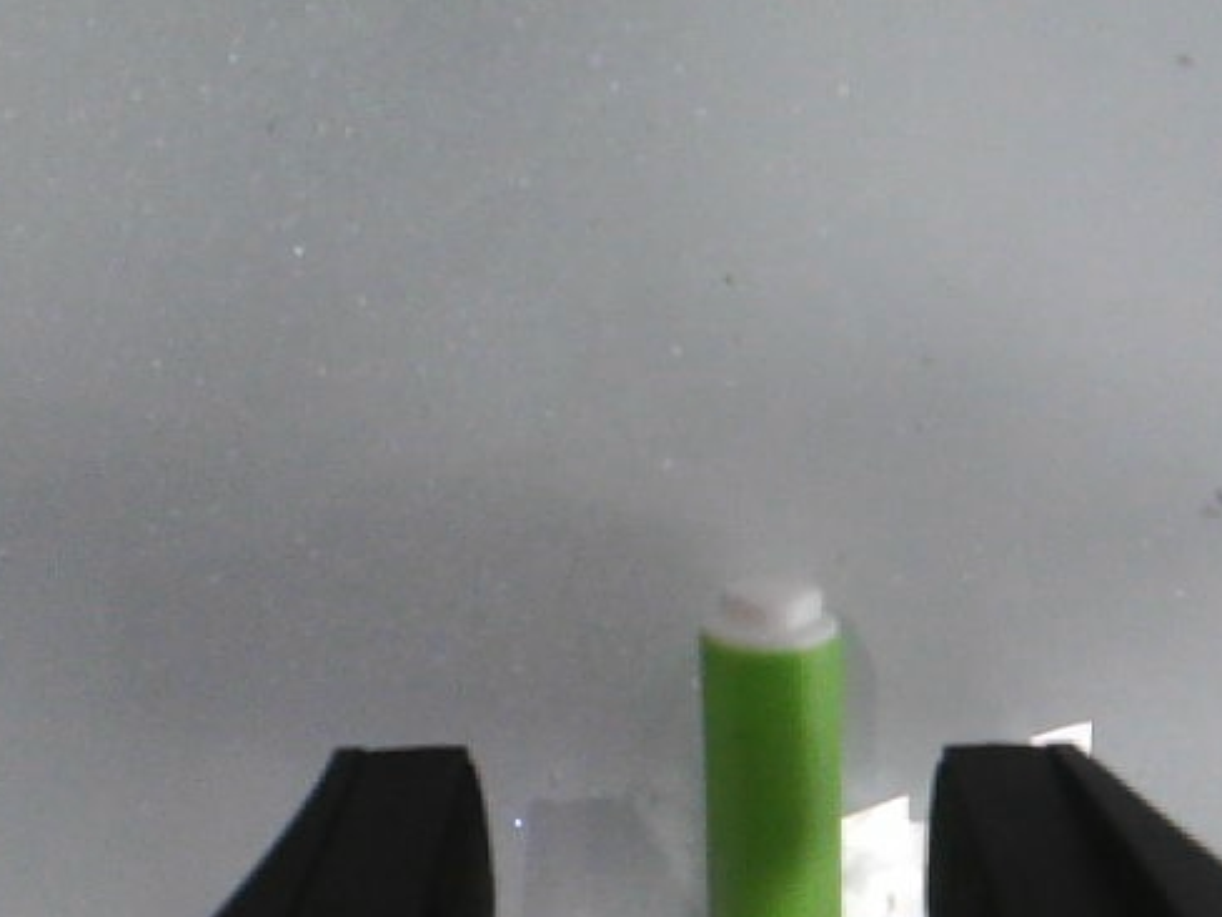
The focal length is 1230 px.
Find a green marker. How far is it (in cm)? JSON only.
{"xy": [772, 645], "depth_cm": 14.2}
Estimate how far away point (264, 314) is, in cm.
14.3
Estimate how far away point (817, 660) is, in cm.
14.3
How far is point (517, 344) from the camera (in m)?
0.143
